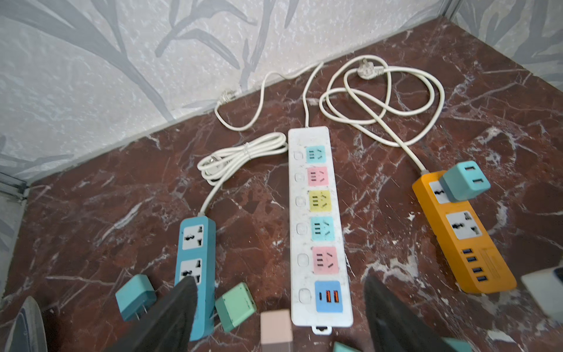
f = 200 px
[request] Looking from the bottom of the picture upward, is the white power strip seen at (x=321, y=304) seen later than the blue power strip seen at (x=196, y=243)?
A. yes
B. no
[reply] B
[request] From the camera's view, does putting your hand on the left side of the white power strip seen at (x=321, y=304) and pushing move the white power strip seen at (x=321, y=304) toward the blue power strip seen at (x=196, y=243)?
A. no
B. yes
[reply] A
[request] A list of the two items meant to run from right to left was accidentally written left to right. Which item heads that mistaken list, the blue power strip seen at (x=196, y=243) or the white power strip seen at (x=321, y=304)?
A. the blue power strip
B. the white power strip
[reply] A
